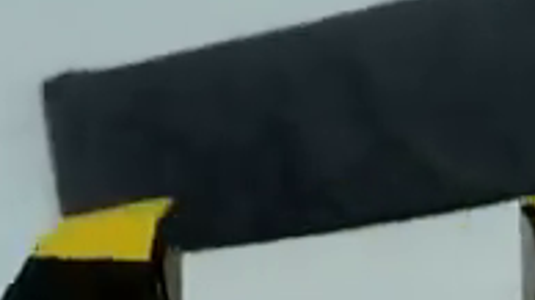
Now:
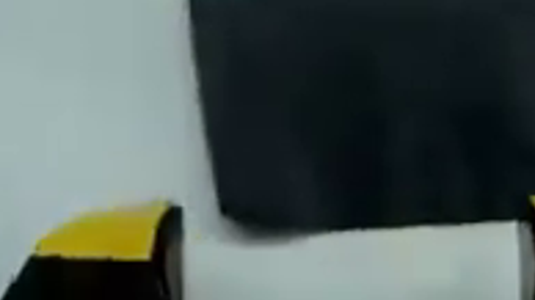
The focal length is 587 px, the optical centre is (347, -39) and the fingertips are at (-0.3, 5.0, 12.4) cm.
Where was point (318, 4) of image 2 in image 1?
[151, 82]
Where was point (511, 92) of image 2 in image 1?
[324, 136]
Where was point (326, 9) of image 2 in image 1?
[156, 87]
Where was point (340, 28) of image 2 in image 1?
[167, 102]
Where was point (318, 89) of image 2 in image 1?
[149, 155]
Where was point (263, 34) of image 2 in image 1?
[105, 115]
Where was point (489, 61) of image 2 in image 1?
[296, 112]
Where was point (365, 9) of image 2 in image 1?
[189, 83]
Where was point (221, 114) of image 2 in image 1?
[71, 188]
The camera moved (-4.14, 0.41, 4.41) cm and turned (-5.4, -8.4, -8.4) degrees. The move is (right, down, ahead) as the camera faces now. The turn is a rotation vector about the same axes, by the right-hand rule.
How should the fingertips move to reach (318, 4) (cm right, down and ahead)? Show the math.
In image 1: (151, 82)
Lens distortion: too large to triangulate
Depth by eye ≈ 19.8 cm
Right of the camera = (x − centre x) × depth ÷ focal length = (318 − 347) × 19.8 ÷ 587 = -1.0 cm
Down from the camera = (y − centre y) × depth ÷ focal length = (4 − (-39)) × 19.8 ÷ 587 = 1.5 cm
Offset = (right, down, depth) − fingertips = (-1.0, 1.5, 19.8) − (-0.3, 5.0, 12.4) = (-0.7, -3.5, 7.4) cm
Is that point where the fingertips would close? no
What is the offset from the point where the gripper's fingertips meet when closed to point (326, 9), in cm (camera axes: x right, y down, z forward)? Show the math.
In image 1: (156, 87)
Lens distortion: too large to triangulate
Depth by eye ≈ 19.7 cm
Right of the camera = (x − centre x) × depth ÷ focal length = (326 − 347) × 19.7 ÷ 587 = -0.7 cm
Down from the camera = (y − centre y) × depth ÷ focal length = (9 − (-39)) × 19.7 ÷ 587 = 1.6 cm
Offset = (right, down, depth) − fingertips = (-0.7, 1.6, 19.7) − (-0.3, 5.0, 12.4) = (-0.4, -3.4, 7.3) cm
Is that point where the fingertips would close? no
